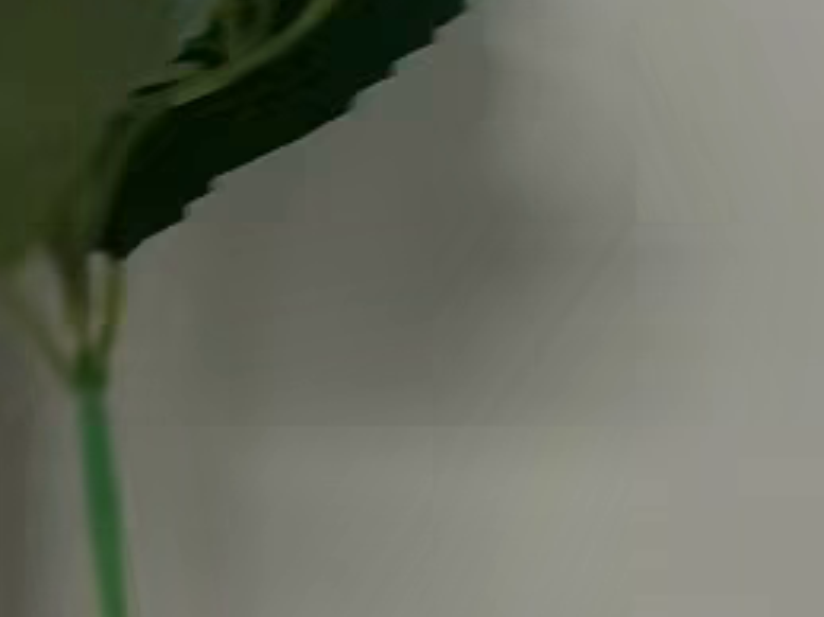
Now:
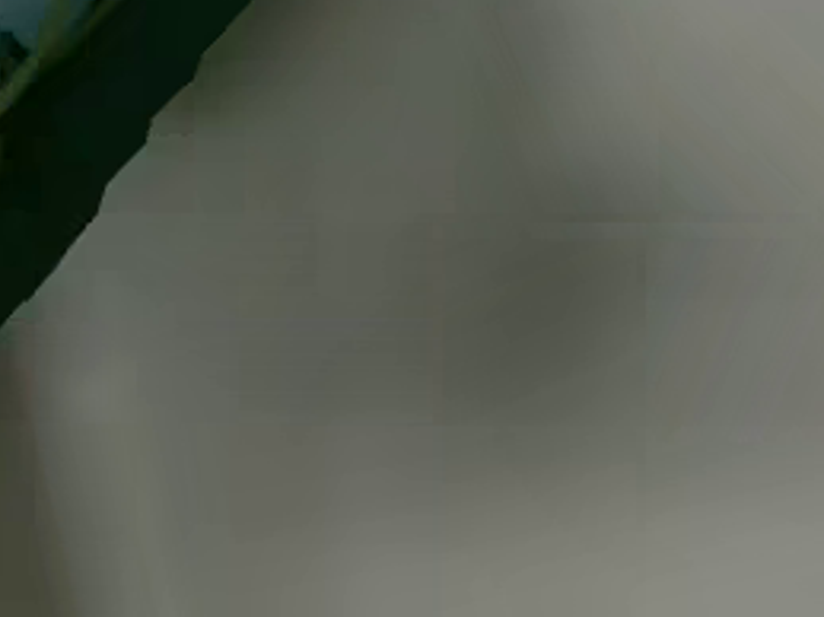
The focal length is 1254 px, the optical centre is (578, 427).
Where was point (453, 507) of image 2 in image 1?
[366, 403]
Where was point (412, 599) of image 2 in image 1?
[320, 468]
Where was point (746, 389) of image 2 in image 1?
[591, 355]
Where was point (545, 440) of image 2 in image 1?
[445, 365]
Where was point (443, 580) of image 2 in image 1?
[348, 457]
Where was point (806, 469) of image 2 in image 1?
[622, 418]
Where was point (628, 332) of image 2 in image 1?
[518, 299]
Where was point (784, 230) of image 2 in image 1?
[634, 252]
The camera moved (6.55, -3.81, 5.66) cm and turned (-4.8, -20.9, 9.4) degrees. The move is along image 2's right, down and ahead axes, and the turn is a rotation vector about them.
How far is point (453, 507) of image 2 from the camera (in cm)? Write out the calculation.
In image 1: (366, 403)
Lens distortion: small
Without the rotation = (366, 403) rotated by (4.8, 20.9, -9.4) degrees = (817, 294)
Parallax in x = 817 - 453 = 364 px
Pixels from centre = 817 - 578 = 239 px
Depth = (focal length × move right - pixels from centre × move ahead) / parallax = (1254 × 6.55 - 239 × 5.66) / 364 = (8213.7 - 1352.74) / 364 = 6860.96 / 364 = 18.8 cm
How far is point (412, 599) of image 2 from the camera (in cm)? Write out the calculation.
In image 1: (320, 468)
Lens distortion: small
Without the rotation = (320, 468) rotated by (4.8, 20.9, -9.4) degrees = (782, 366)
Parallax in x = 782 - 412 = 370 px
Pixels from centre = 782 - 578 = 204 px
Depth = (focal length × move right - pixels from centre × move ahead) / parallax = (1254 × 6.55 - 204 × 5.66) / 370 = (8213.7 - 1154.64) / 370 = 7059.06 / 370 = 19.1 cm
